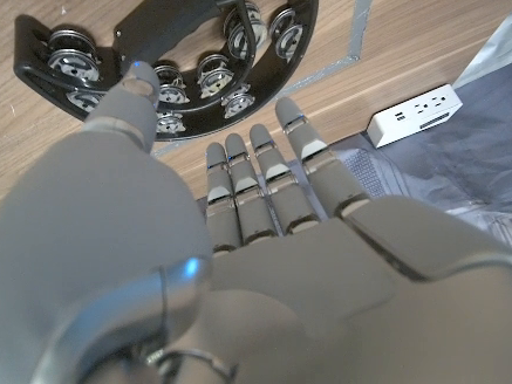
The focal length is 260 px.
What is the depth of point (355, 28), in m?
0.299
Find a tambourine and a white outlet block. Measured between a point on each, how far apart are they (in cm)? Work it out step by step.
Tambourine: at (196, 43), depth ≈ 25.5 cm
White outlet block: at (416, 110), depth ≈ 49.4 cm
Offset in the image plane ≈ 39.1 cm
Depth offset = 49.4 - 25.5 = 23.9 cm
Total distance = √(offset in the image plane² + depth offset²) = √(39.1² + 23.9²) = 45.8 cm
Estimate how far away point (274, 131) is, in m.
0.464
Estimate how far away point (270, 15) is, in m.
0.250
